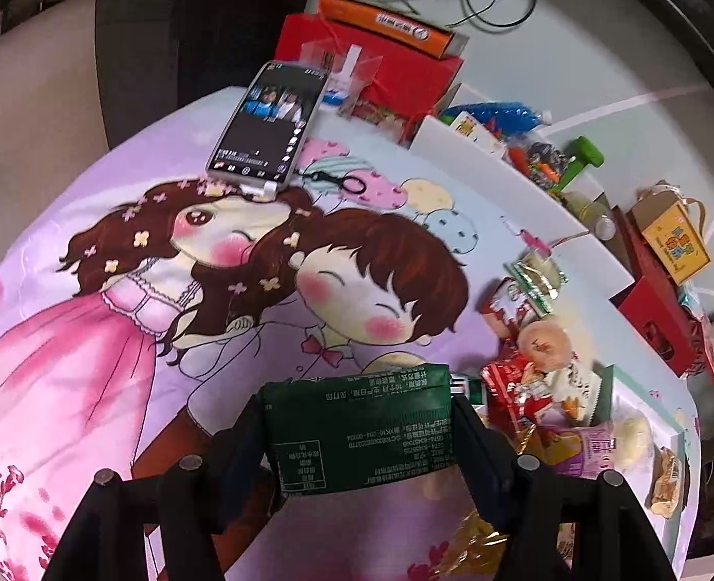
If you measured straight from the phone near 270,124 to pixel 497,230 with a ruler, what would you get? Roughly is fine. 10 inches
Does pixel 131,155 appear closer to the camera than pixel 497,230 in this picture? yes
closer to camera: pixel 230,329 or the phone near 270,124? pixel 230,329
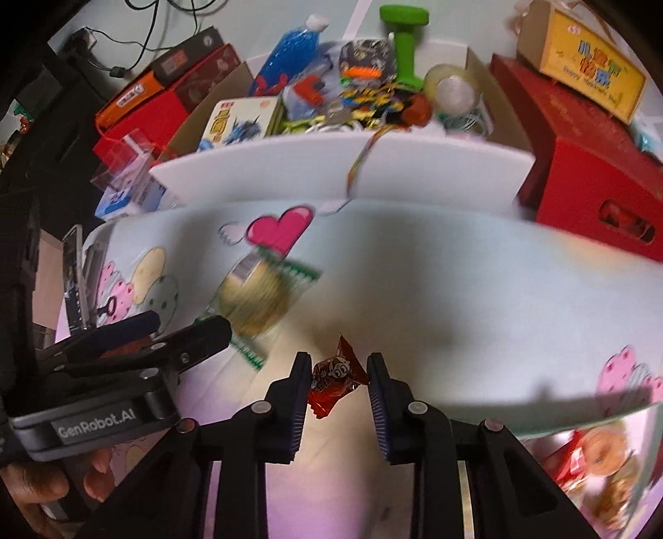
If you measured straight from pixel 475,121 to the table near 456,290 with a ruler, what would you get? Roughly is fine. 9 inches
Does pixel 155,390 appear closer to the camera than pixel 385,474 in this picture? yes
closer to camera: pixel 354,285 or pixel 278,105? pixel 354,285
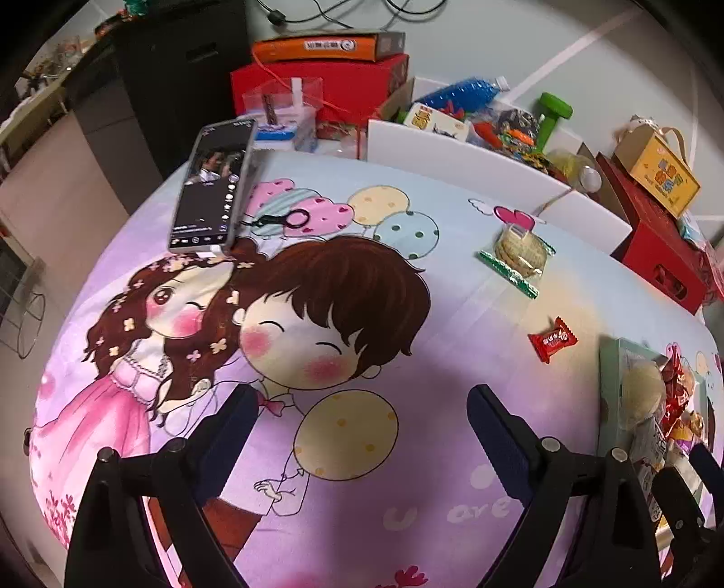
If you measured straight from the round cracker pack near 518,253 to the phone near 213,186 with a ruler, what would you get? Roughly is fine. 12 inches
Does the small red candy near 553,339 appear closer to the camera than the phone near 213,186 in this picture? yes
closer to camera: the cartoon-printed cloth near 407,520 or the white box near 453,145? the cartoon-printed cloth
